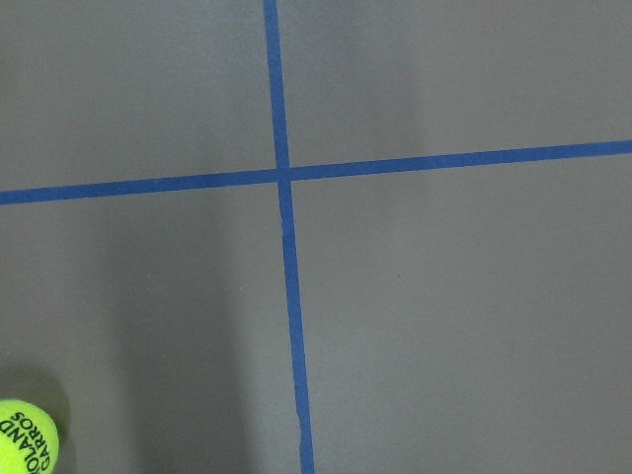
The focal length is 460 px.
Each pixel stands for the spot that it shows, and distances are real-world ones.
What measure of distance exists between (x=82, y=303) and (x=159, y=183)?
107mm

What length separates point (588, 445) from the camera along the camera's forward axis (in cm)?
35.4

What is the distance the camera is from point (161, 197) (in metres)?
0.343

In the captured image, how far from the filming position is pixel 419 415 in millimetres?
350

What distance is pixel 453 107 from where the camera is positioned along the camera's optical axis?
348mm

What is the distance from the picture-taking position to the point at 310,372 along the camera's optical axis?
34.7cm

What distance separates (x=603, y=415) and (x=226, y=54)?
40.2 cm

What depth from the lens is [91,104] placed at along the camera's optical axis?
0.340 metres

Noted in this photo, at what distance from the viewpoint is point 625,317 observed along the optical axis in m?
0.354

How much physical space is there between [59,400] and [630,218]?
0.458m

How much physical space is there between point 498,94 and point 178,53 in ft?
0.803

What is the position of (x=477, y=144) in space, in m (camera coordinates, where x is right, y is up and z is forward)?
(0.123, 0.070, 0.349)

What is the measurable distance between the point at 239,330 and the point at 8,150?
0.717ft

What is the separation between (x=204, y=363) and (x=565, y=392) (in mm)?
279

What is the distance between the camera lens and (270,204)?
345mm

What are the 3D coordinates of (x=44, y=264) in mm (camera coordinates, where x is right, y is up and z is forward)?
(-203, -22, 340)

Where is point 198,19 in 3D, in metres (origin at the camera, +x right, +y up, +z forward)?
(-0.088, 0.162, 0.342)

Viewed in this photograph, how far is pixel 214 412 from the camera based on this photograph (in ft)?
1.133
